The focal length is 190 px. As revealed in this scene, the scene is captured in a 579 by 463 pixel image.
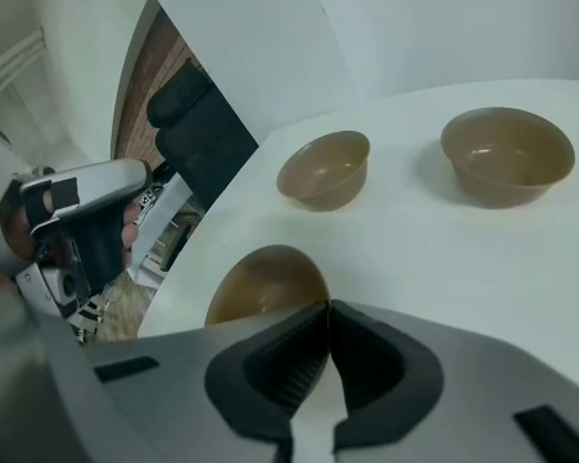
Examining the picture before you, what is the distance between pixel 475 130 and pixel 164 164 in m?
1.716

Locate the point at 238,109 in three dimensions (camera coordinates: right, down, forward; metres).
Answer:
(-0.178, -0.382, 0.554)

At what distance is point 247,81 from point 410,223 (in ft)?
1.819

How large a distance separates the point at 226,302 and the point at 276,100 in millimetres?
507

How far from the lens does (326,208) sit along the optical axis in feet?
0.712

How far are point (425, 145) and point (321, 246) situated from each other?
0.607 feet

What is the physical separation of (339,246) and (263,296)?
0.085 m

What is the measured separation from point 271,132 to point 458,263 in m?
0.606

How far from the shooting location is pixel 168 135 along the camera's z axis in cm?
78.1

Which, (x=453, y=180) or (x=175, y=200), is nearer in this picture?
(x=453, y=180)

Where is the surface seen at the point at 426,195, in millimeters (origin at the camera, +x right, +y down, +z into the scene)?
(134, -34, 158)

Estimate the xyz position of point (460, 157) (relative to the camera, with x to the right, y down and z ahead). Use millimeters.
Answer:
(159, -68, 130)

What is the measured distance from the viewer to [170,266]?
30.31 inches

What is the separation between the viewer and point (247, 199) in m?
0.361

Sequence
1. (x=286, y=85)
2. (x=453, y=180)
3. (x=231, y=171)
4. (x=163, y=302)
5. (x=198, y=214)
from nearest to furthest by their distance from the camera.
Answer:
1. (x=453, y=180)
2. (x=163, y=302)
3. (x=286, y=85)
4. (x=231, y=171)
5. (x=198, y=214)

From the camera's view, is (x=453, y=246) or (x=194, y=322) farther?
(x=194, y=322)

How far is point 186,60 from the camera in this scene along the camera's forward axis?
578 millimetres

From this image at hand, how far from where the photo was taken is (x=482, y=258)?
0.332 ft

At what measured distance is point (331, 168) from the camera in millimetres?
241

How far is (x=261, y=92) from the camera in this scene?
1.517 feet

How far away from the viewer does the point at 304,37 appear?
0.951 feet

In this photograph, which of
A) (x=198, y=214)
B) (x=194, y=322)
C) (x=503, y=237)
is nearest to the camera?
(x=503, y=237)

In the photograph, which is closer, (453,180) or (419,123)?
(453,180)
